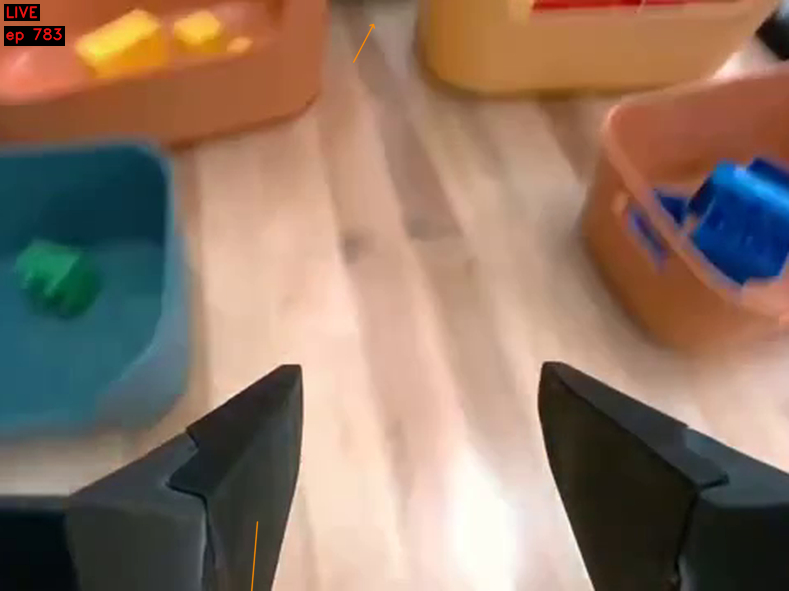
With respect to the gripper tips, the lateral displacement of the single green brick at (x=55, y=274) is 183 millimeters left.
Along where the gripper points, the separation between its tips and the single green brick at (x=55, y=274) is 183 millimeters.
